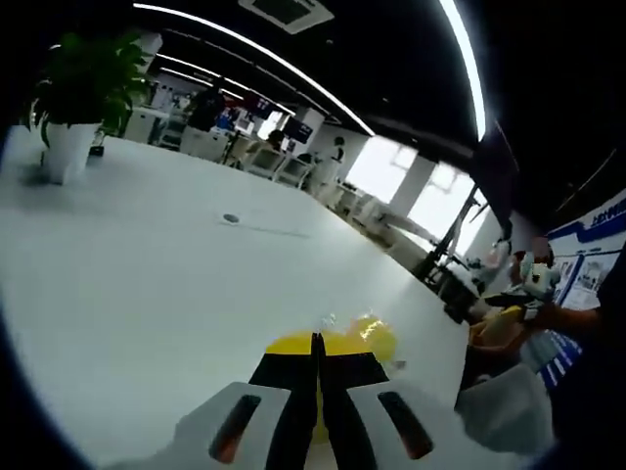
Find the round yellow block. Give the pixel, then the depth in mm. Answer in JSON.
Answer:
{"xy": [377, 336], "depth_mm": 265}

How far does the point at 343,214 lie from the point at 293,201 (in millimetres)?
3991

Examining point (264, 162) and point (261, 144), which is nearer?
point (261, 144)

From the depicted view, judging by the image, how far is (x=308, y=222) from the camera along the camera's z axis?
2.428 feet

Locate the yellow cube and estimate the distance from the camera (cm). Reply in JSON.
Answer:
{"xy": [293, 345], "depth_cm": 8.6}

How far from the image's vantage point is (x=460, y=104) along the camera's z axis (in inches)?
82.32

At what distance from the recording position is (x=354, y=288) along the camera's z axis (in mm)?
460

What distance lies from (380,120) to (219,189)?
16.320 ft

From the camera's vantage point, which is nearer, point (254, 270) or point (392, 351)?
point (392, 351)

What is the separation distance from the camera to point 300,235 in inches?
23.40

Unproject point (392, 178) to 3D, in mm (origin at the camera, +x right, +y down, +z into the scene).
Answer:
(2012, -1480, 5072)

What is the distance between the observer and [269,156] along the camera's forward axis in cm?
235.1

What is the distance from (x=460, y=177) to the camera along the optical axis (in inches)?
156.62

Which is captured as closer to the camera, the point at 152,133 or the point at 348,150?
the point at 152,133

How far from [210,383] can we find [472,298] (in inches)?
39.56

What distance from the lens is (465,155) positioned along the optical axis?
3.331 meters

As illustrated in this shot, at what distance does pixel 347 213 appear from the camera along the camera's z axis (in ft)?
15.766

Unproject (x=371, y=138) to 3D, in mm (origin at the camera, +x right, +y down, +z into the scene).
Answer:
(1631, -2866, 5555)

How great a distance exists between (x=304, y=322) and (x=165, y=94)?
19.412 ft
